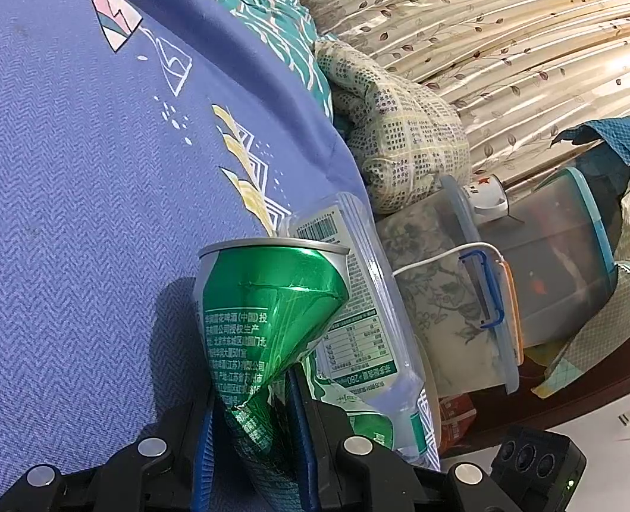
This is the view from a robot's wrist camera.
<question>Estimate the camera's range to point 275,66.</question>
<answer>0.391m</answer>
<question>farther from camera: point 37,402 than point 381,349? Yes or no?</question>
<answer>no</answer>
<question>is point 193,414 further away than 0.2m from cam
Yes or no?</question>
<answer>no</answer>
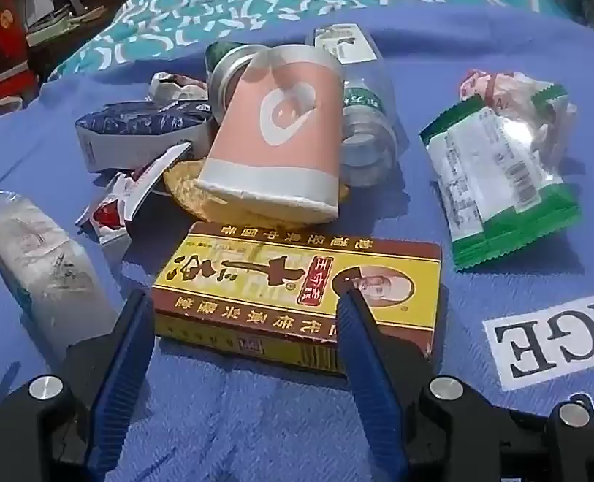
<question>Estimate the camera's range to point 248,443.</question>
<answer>0.159m</answer>
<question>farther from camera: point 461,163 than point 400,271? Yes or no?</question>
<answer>yes</answer>
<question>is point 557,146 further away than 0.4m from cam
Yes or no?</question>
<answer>no</answer>
